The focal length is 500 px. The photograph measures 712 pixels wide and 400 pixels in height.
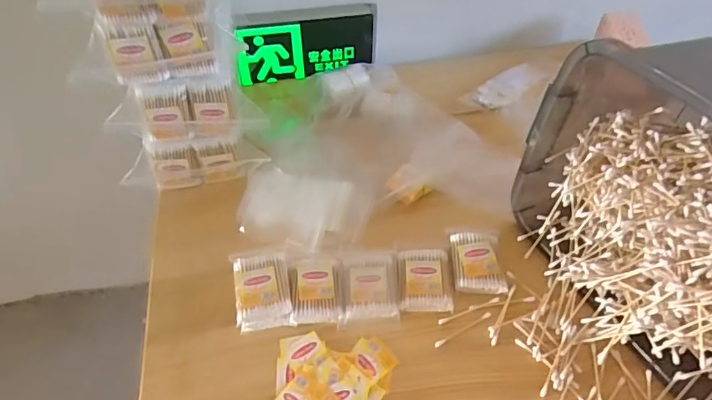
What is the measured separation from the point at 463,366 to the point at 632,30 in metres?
0.567

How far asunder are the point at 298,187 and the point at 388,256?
0.505ft

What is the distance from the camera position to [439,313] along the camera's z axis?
0.537 meters

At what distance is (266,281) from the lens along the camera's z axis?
536 mm

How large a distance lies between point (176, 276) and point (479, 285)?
13.38 inches

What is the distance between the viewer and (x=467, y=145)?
0.678 m

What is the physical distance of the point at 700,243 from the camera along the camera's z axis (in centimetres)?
44.9

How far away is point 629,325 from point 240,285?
0.391 meters

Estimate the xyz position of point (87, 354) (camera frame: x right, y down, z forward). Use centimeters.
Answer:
(-58.9, 33.9, 110.5)

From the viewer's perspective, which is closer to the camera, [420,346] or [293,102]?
[420,346]

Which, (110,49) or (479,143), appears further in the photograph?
(479,143)

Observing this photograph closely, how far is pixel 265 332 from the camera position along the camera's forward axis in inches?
20.85

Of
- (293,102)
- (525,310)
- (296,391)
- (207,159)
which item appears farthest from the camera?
(293,102)

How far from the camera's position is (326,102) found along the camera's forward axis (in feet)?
2.412

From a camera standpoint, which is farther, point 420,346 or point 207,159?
point 207,159

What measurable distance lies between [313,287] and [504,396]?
0.221 metres

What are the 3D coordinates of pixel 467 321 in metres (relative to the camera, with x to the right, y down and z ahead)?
(0.118, 0.128, 0.534)

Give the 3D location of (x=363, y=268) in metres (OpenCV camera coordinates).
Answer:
(0.009, 0.077, 0.568)

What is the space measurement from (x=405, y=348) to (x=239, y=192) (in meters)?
0.288

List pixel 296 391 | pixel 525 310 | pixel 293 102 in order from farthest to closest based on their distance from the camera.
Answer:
pixel 293 102
pixel 525 310
pixel 296 391

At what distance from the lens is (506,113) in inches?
29.11

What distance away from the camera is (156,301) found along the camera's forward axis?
1.821 ft

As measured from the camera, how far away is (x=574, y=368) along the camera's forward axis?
499 millimetres
